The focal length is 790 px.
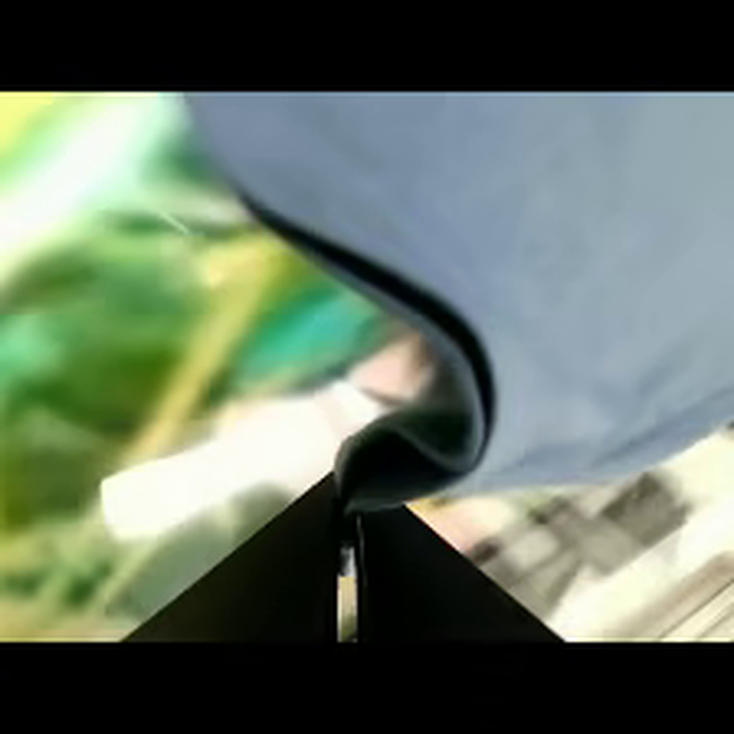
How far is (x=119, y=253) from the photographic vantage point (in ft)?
0.509

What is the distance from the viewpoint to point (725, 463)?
0.354 metres

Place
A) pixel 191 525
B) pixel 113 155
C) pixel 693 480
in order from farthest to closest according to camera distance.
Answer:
1. pixel 693 480
2. pixel 191 525
3. pixel 113 155

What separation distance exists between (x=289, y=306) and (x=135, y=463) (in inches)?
2.02

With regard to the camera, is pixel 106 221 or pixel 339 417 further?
pixel 339 417

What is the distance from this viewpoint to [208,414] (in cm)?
18.8

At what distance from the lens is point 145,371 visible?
0.172 metres

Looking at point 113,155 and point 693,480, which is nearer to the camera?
point 113,155

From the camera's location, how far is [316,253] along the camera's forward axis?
18.1 centimetres

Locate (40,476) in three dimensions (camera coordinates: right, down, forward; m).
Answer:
(-0.066, 0.021, 0.171)

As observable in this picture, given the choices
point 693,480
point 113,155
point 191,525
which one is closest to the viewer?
point 113,155

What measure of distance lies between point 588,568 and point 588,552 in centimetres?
1.0

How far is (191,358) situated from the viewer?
6.97 inches

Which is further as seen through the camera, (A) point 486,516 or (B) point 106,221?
(A) point 486,516

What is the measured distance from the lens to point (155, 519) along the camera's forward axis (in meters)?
0.194

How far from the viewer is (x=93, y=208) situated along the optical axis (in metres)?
0.148

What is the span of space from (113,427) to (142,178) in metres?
0.056

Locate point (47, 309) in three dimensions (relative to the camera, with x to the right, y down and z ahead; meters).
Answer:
(-0.057, -0.014, 0.153)

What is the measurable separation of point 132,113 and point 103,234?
0.024 meters

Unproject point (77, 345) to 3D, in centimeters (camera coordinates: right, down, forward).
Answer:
(-5.4, -0.7, 16.0)

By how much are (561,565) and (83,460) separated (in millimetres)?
216

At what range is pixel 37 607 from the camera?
0.613ft
